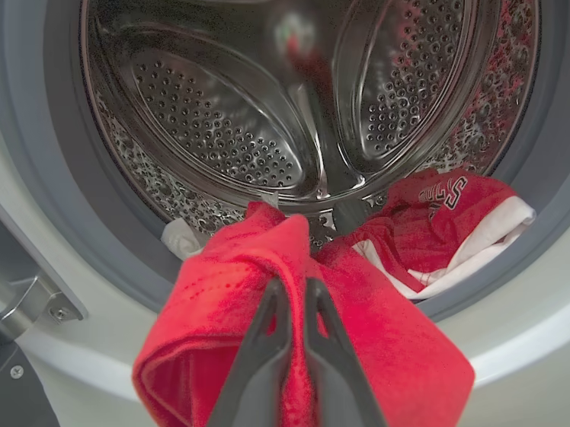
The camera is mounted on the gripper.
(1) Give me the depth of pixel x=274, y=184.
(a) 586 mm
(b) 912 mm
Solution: a
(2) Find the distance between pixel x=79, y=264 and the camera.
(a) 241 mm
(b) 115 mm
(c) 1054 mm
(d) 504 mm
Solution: a
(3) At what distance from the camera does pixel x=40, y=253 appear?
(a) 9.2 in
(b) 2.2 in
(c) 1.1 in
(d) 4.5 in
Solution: a
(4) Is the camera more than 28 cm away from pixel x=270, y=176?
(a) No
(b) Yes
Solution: b
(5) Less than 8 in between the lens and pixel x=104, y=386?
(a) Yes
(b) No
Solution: b
